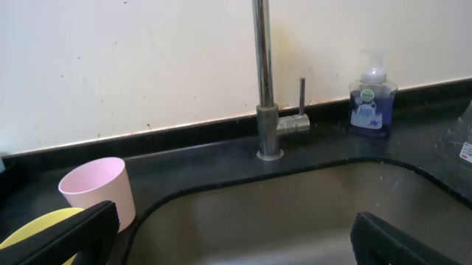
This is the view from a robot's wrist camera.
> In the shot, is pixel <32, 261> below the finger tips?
yes
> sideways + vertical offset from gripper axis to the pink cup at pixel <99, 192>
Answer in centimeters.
left: 16.4 cm / down: 12.2 cm
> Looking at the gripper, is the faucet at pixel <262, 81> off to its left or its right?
right
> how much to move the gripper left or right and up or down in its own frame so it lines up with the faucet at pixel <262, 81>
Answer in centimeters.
right: 4.0 cm / down: 3.7 cm
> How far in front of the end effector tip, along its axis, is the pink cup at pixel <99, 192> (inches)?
approximately 5.6 in
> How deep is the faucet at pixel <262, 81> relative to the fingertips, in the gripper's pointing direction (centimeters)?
approximately 31.8 cm
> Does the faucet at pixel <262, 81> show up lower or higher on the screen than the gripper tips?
higher
